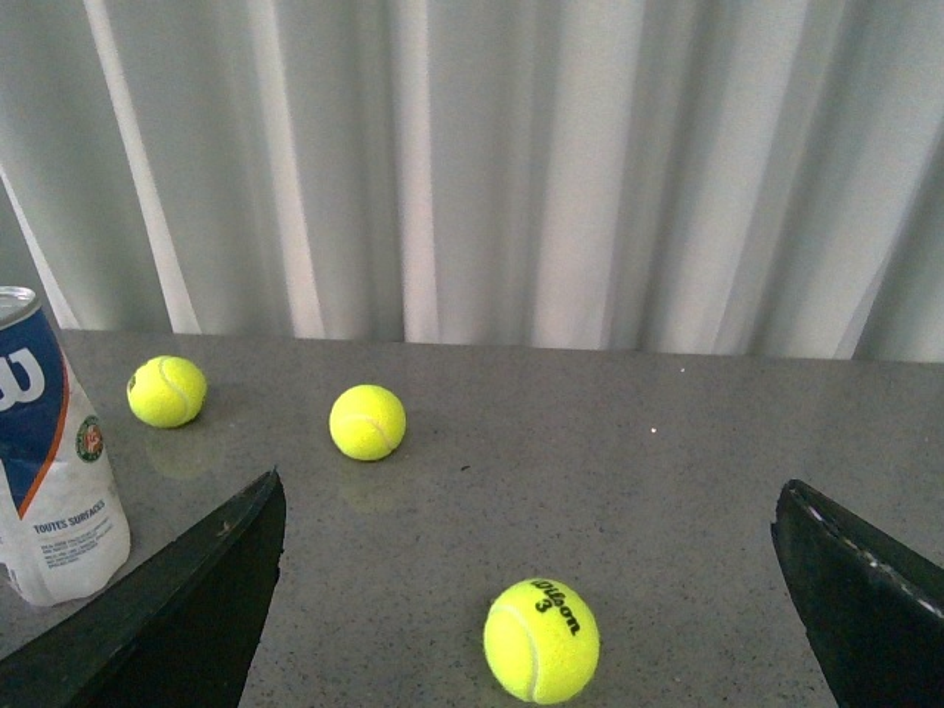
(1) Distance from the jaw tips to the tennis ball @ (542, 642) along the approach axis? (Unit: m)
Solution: 0.121 m.
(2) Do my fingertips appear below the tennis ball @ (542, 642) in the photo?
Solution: No.
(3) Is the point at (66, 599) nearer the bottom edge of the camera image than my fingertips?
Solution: Yes.
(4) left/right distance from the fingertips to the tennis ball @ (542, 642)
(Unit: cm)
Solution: 2.9 cm to the right or so.
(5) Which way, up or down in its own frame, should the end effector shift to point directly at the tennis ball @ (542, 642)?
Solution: It's down in the gripper's frame.
